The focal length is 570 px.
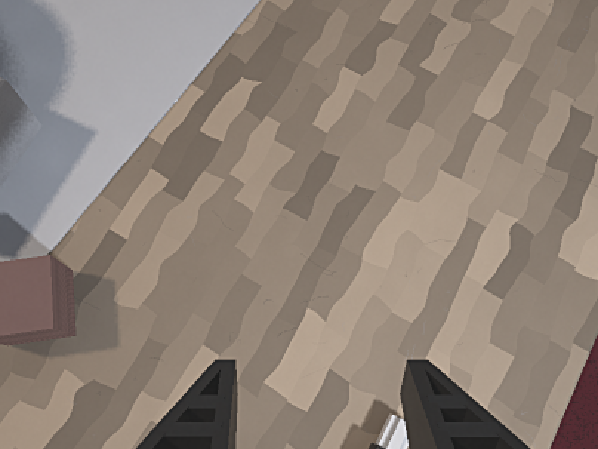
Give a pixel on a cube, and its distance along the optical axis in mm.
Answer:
(24,301), 238 mm

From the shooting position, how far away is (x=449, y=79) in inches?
12.75

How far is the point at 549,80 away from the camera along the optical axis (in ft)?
1.077

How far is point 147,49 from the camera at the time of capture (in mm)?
314

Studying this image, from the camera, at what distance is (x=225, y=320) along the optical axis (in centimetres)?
27.6

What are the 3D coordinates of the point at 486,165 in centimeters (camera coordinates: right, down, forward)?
(9.9, -3.2, 31.0)

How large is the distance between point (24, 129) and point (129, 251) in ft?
0.269

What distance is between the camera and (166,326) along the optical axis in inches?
10.73

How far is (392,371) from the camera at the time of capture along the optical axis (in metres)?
0.275

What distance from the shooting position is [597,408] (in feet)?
3.299

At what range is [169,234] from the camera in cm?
28.6

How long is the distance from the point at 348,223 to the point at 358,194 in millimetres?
17

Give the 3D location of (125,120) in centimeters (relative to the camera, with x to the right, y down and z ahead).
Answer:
(-9.4, -5.6, 30.1)
